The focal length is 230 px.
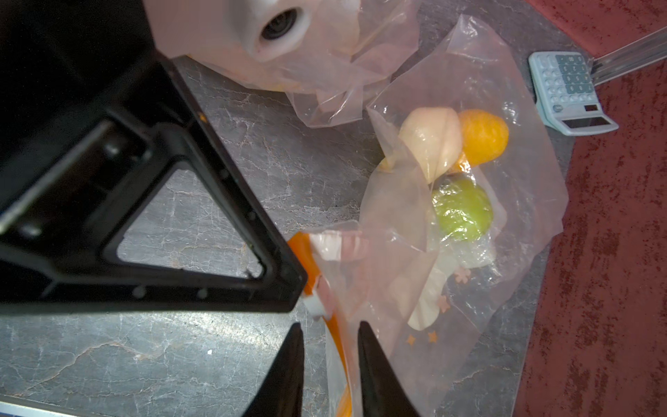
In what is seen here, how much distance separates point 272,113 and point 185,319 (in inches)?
9.44

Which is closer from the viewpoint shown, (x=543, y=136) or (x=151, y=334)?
(x=151, y=334)

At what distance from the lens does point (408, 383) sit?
316 millimetres

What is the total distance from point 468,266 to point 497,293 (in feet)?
0.26

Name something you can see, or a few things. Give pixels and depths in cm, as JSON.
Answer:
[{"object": "orange fruit", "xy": [483, 135], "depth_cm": 28.9}, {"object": "zip-top bag", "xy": [512, 252], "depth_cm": 37.4}]

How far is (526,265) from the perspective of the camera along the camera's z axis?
14.93 inches

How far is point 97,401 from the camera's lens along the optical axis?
23.1cm

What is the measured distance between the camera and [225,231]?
26.8cm

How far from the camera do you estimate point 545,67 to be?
0.39 metres

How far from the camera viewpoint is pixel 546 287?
1.440 feet

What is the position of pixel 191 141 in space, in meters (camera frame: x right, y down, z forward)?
(-0.041, -0.018, 0.069)

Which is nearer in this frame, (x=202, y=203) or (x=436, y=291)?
(x=202, y=203)

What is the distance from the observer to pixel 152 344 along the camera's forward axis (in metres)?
0.24

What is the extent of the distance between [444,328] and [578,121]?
1.243 feet

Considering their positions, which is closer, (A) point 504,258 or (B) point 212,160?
(B) point 212,160

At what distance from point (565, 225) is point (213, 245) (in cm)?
61.2

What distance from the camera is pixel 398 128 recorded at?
323 millimetres

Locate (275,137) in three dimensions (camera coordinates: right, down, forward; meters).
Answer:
(-0.067, -0.077, 0.286)
